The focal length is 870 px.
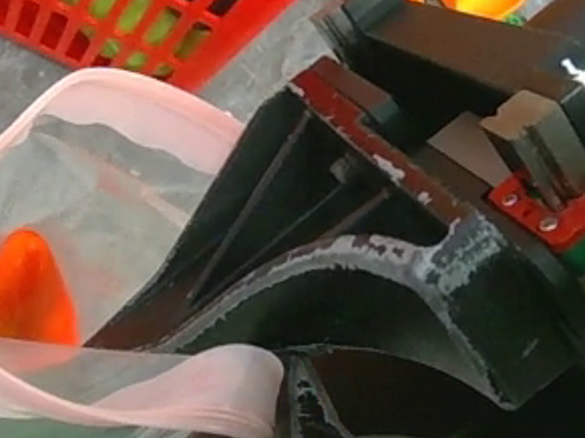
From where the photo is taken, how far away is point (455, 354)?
105mm

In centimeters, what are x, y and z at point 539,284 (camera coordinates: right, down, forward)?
(2.7, 0.7, 9.4)

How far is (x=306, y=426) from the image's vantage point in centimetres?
10.8

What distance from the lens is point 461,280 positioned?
9.2 centimetres

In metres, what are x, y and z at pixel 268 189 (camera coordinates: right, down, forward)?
(-0.005, -0.005, 0.161)

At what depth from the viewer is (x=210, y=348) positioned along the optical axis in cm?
14.5

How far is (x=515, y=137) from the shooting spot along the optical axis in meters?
0.10

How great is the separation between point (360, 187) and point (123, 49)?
1.038ft

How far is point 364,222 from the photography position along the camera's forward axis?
12.5 cm

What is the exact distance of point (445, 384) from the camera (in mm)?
147

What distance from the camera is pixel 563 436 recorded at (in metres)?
0.12

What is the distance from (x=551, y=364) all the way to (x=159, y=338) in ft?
0.28

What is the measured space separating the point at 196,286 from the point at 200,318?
0.02m

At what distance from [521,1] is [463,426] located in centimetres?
53.3

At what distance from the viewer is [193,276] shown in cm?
17.3

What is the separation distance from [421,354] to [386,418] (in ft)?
0.13

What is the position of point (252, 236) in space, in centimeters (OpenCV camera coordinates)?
(-0.8, 0.3, 16.2)
